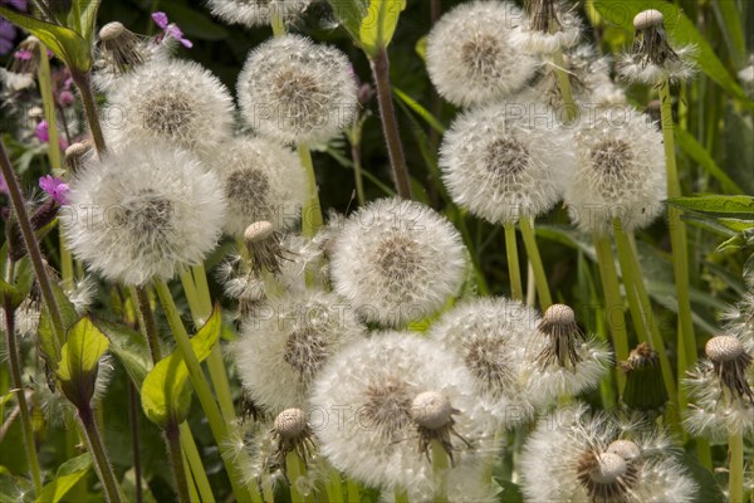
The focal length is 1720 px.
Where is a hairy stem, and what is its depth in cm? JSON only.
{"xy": [390, 123], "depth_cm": 54.1}
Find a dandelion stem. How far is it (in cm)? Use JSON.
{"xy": [677, 240], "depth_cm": 56.4}
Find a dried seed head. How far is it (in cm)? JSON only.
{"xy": [559, 336], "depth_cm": 47.4}
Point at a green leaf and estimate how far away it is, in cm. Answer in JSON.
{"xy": [176, 377], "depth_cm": 47.5}
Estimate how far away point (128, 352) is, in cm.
51.6
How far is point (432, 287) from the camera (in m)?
0.488
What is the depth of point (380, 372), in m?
0.437
